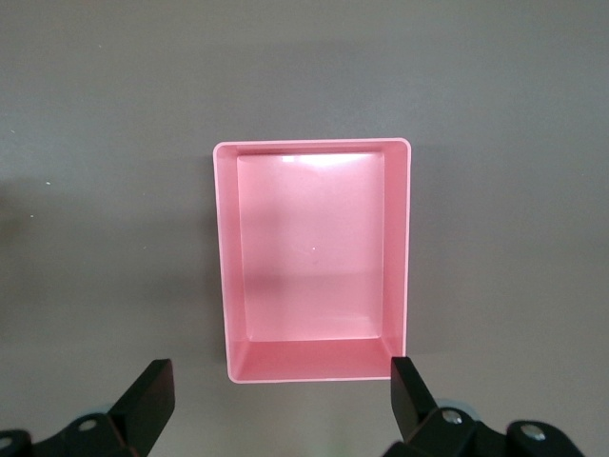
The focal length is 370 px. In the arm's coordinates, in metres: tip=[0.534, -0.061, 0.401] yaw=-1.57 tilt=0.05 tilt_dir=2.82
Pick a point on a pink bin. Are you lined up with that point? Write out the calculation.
Pink bin: pixel (314, 211)
Going straight down, the gripper lands at: (301, 226)
Offset right in the image ≈ 0.020 m
Offset up in the image ≈ 0.021 m
Image right, in the arm's axes = (cos(yaw), sin(yaw)) = (cos(-1.57), sin(-1.57)) = (0.001, -1.000)
Image up, in the arm's axes = (-sin(yaw), cos(yaw)) = (1.000, 0.001)
Move = offset right · image right + offset up · image up = 0.020 · (0.001, -1.000) + 0.021 · (1.000, 0.001) = (0.021, -0.020) m
New position = tip + move = (0.534, -0.061) + (0.021, -0.020) = (0.555, -0.081) m
Length of the move = √(0.021² + (-0.020)²) = 0.029 m
Lined up (within 0.02 m)? 0.029 ≥ 0.02, so no
